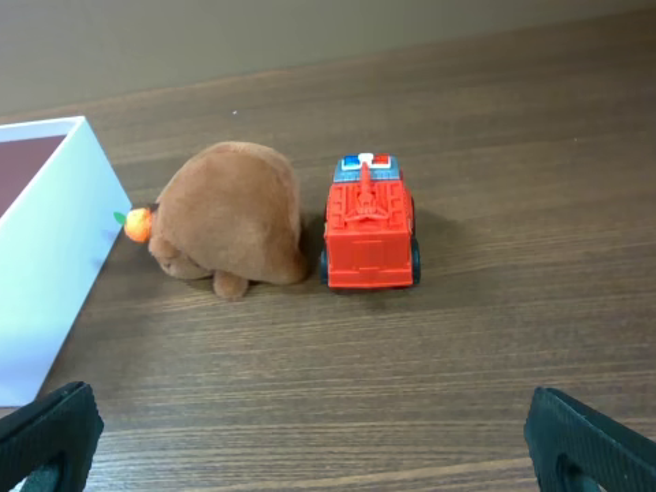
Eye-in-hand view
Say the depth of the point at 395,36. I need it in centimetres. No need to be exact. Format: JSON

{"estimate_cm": 57}

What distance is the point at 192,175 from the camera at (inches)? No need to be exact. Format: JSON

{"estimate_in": 11}

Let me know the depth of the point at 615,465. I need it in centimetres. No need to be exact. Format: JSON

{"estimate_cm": 7}

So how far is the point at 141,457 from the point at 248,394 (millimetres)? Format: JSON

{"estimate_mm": 64}

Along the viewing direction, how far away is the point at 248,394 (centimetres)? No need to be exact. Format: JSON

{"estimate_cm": 25}

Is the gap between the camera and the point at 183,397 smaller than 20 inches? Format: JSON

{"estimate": true}

